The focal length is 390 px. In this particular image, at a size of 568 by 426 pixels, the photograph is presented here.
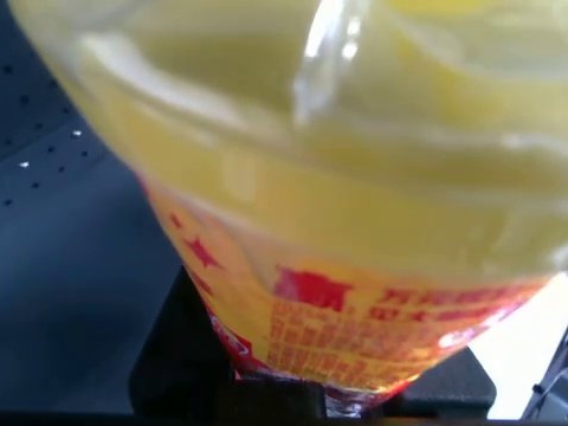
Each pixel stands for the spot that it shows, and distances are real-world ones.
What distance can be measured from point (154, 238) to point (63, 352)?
0.347 ft

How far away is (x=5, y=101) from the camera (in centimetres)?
25.3

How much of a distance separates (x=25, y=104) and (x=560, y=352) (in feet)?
1.950

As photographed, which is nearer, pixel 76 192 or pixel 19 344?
pixel 19 344

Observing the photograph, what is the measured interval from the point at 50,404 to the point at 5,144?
0.184 m

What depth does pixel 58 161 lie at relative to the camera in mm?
313

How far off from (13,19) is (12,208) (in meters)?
0.145

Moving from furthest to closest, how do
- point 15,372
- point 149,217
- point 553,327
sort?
1. point 553,327
2. point 149,217
3. point 15,372

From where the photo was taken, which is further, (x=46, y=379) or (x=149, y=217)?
(x=149, y=217)

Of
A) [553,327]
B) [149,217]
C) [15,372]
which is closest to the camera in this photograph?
[15,372]

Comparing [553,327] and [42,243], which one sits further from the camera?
[553,327]

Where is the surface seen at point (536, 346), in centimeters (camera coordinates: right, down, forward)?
(30.3, 16.1, 48.2)

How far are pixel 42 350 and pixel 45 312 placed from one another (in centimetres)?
2.7

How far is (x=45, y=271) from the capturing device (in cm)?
27.7

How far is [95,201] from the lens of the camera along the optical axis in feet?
1.052

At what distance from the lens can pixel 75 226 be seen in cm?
30.3

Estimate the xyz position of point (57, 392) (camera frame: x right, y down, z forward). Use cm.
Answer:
(-14.6, 11.6, 23.5)

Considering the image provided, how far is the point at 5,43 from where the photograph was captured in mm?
233

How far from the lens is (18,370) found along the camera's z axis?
0.779ft

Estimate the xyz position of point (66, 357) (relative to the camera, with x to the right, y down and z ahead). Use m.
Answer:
(-0.147, 0.098, 0.248)

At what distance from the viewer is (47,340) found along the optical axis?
0.825 feet

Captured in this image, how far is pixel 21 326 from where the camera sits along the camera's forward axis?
0.253m

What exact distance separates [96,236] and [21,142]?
0.292 feet
